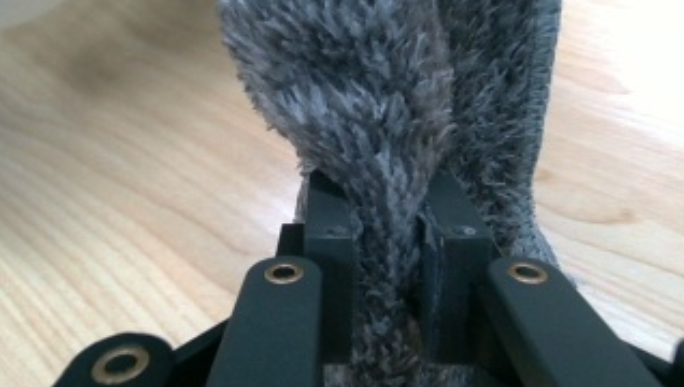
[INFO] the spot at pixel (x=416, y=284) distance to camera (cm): 8.7
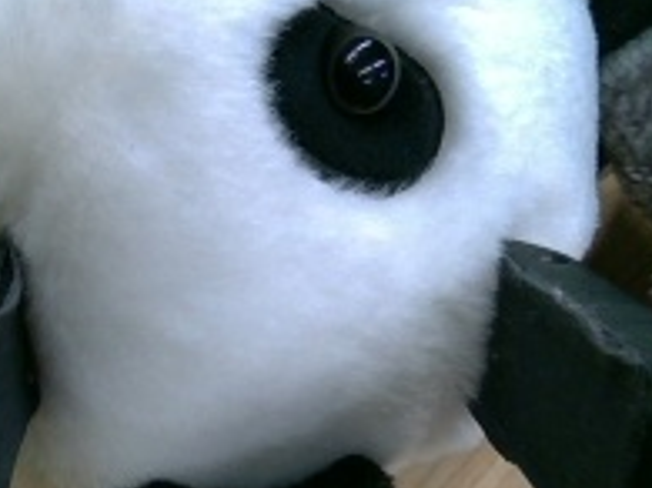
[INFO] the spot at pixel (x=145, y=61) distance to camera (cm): 8.4
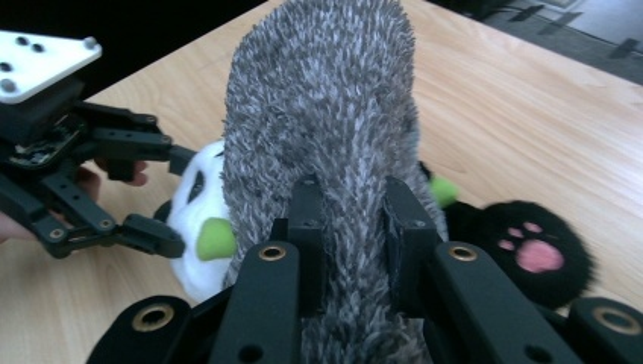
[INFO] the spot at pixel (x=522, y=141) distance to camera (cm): 28.9
